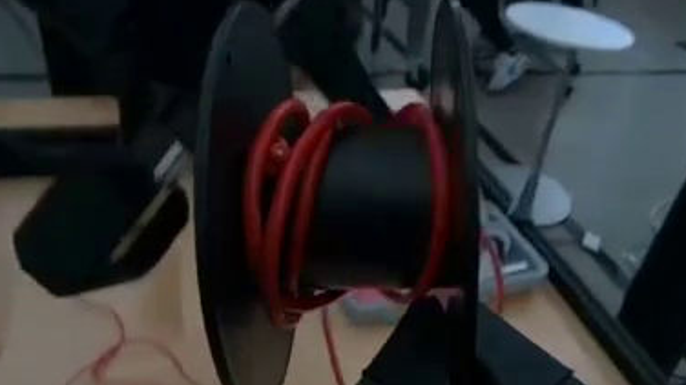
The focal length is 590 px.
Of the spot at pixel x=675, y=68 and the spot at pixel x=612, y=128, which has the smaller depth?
Pretty sure it's the spot at pixel x=612, y=128.

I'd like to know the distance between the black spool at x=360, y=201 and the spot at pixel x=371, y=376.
Around 5 cm, point to point.

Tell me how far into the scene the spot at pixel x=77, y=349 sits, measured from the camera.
It's 46 cm away.

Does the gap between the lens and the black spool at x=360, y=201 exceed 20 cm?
no

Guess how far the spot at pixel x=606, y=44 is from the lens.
It's about 168 cm away.

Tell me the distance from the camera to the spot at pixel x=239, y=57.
Roughly 11 cm from the viewpoint.

